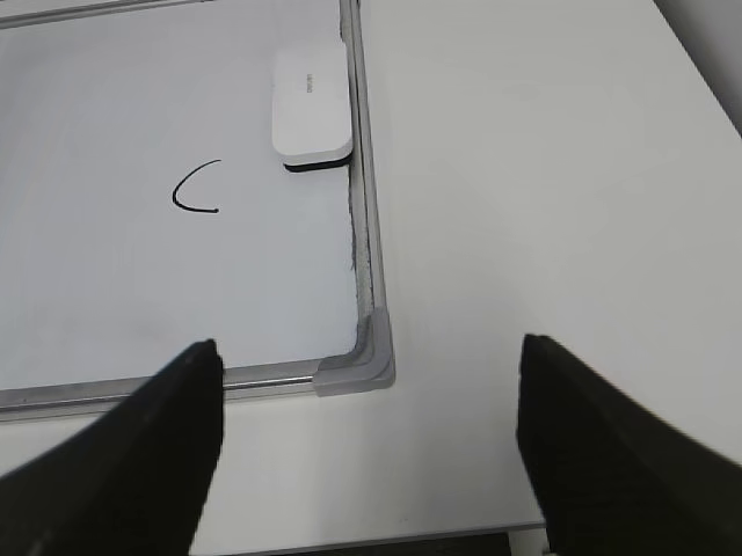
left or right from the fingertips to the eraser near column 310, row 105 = left
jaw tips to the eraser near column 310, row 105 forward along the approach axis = 35 centimetres
